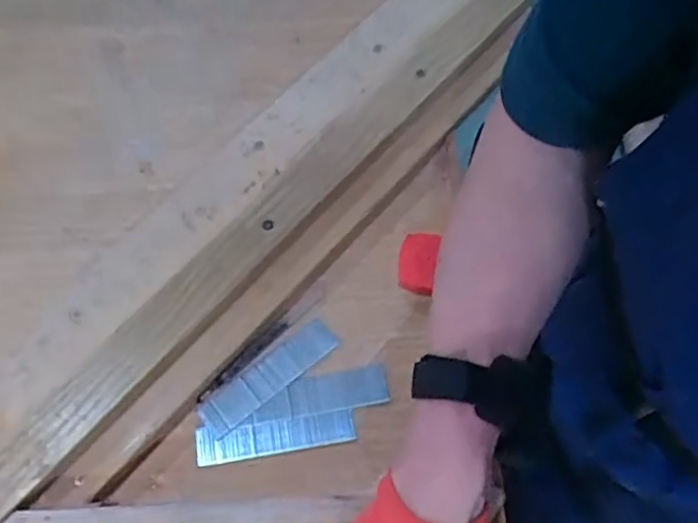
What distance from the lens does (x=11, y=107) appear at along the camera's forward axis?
0.566m

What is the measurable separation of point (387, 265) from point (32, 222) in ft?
0.977

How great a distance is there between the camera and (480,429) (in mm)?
350

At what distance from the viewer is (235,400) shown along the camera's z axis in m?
0.480

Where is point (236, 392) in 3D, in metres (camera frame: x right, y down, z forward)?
(-0.085, 0.099, 0.482)

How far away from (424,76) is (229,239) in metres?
0.224

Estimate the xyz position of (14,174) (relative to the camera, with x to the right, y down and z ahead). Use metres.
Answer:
(-0.280, -0.073, 0.531)

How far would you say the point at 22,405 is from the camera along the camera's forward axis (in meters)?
0.448

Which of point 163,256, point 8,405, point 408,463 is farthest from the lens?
point 163,256

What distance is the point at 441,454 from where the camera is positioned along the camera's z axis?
359 millimetres

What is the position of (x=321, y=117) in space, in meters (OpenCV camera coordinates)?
(-0.024, -0.123, 0.547)

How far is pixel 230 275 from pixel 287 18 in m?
0.281

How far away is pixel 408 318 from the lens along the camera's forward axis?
0.506m

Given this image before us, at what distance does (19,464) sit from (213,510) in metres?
0.132

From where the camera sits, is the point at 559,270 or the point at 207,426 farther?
the point at 207,426

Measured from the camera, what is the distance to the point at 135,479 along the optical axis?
45.9 cm

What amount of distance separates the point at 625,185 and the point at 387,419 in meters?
0.265

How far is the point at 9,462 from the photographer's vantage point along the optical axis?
0.420 m

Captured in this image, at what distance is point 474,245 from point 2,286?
1.228 ft

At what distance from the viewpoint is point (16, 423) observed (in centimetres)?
44.3

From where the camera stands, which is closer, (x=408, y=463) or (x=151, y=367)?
(x=408, y=463)

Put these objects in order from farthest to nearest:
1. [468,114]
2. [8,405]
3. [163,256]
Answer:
[468,114] → [163,256] → [8,405]
